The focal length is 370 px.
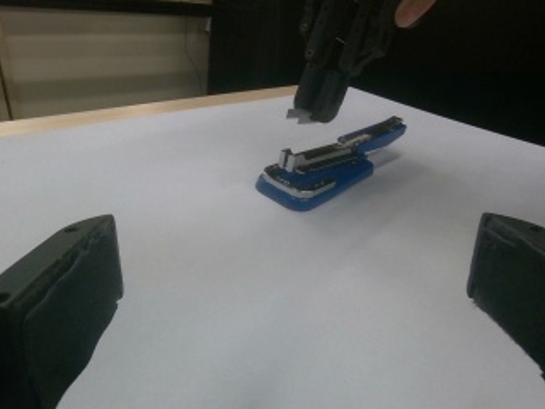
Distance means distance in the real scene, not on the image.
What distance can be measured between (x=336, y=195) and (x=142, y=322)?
20.8 centimetres

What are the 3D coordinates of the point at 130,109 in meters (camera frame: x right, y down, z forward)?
(-0.178, -0.118, 0.454)

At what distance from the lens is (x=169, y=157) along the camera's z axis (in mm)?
353

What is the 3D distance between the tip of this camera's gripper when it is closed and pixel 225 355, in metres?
0.100

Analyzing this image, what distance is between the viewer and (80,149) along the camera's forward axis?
34.0 centimetres

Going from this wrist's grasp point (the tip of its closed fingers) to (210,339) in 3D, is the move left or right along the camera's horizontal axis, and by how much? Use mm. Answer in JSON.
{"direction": "left", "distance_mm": 36}

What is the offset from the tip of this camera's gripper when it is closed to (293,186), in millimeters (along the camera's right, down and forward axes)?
(13, -22, 194)

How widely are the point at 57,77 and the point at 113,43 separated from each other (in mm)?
265

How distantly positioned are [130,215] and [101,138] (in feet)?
0.462

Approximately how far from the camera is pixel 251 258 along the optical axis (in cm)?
24.7

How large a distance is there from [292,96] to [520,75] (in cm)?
51.3

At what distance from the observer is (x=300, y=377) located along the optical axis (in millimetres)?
179

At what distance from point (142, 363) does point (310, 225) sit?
161 mm

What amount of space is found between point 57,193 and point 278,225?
0.561 feet

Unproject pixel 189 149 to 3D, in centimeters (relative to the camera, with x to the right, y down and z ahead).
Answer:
(-8.5, -5.6, 37.5)

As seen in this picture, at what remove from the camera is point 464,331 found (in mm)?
222

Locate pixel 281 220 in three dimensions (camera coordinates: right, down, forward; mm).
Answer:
(7, 13, 291)

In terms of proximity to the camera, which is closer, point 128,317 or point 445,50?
point 128,317

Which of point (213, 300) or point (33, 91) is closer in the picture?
point (213, 300)

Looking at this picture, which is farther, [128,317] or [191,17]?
[191,17]

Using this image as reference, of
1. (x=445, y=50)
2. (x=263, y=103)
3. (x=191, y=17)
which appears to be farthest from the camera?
(x=191, y=17)

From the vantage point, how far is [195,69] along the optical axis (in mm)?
1809

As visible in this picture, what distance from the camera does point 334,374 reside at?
0.184 meters

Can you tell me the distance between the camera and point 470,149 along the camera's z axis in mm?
509

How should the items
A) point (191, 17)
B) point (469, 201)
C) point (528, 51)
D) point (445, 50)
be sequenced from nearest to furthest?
point (469, 201)
point (528, 51)
point (445, 50)
point (191, 17)

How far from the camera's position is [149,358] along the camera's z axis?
0.571 feet

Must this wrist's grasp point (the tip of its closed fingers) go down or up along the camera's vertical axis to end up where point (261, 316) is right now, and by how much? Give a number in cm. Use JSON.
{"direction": "down", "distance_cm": 5.5}
